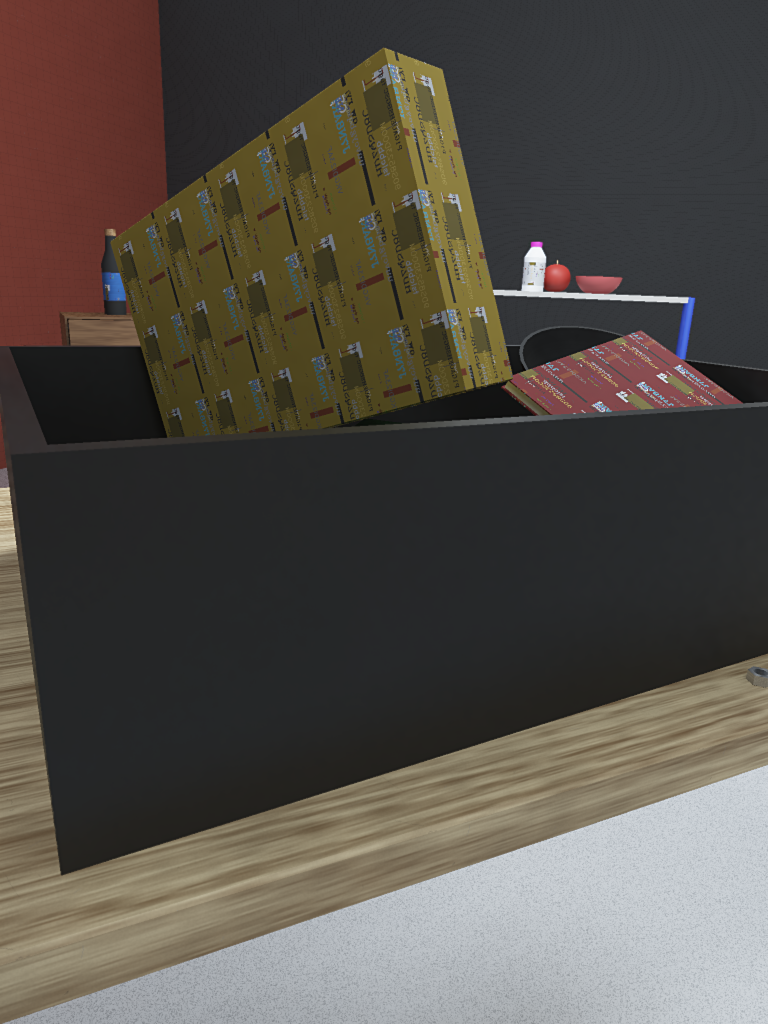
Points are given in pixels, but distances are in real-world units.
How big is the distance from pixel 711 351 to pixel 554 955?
3.235m

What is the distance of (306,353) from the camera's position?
1.560 ft

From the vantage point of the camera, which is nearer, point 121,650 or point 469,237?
point 121,650

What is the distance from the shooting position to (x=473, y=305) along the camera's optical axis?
16.67 inches

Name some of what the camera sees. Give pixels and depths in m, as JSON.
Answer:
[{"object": "nut", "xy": [758, 676], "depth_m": 0.442}]

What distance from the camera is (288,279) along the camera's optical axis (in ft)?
1.537

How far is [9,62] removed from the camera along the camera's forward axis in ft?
10.310

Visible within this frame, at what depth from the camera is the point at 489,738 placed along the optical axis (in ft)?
1.241

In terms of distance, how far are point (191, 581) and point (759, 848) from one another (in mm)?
1314

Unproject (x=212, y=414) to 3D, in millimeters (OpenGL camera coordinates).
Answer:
(-132, 75, -552)

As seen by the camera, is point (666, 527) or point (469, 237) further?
point (469, 237)

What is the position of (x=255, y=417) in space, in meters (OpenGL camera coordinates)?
(-0.094, 0.069, -0.522)

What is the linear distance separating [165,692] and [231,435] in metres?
0.104

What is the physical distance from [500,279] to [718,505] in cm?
362.3

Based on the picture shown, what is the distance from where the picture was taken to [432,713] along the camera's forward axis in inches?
13.92

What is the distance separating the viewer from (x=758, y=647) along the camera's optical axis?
47.8cm

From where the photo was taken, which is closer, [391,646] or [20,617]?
[391,646]

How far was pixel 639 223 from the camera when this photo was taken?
3.516 metres
